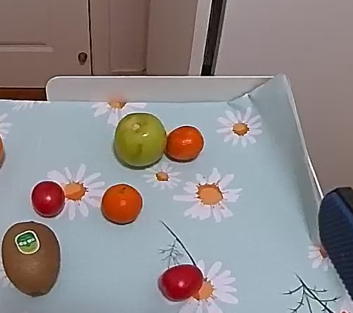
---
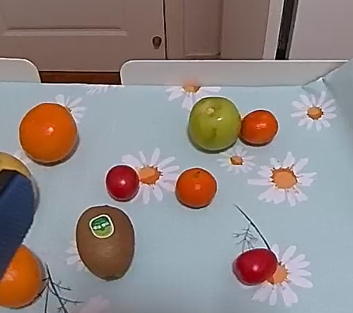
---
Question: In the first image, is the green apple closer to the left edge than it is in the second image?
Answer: yes

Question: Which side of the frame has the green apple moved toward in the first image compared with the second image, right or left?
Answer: left

